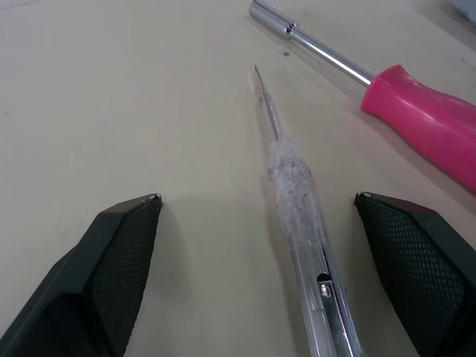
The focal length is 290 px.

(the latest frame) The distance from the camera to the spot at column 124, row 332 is 6.9 centimetres.
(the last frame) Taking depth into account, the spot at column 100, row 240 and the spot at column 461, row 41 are 21.0 centimetres apart.
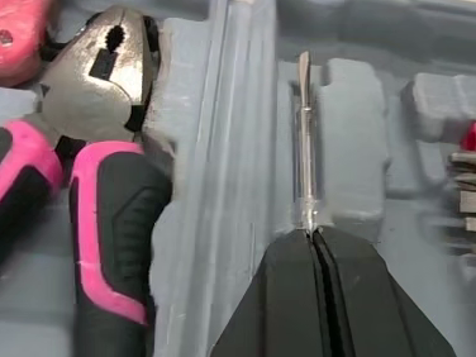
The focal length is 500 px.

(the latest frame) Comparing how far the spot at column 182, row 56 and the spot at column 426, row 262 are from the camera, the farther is the spot at column 182, row 56.
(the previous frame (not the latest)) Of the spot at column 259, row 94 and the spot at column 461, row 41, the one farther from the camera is the spot at column 461, row 41.
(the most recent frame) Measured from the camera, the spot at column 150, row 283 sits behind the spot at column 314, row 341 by 3.9 centimetres.
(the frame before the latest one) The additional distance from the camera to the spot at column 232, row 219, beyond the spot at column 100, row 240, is 3.4 centimetres.
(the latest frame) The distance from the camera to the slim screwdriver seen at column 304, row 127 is 13.0 centimetres.
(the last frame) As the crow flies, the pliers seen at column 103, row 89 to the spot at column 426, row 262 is 9.5 centimetres.
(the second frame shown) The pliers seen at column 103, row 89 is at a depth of 13.4 centimetres.
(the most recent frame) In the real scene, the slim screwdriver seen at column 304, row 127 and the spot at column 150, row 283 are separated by 5.7 centimetres, point to point.
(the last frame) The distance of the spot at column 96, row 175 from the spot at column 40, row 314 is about 3.1 centimetres.
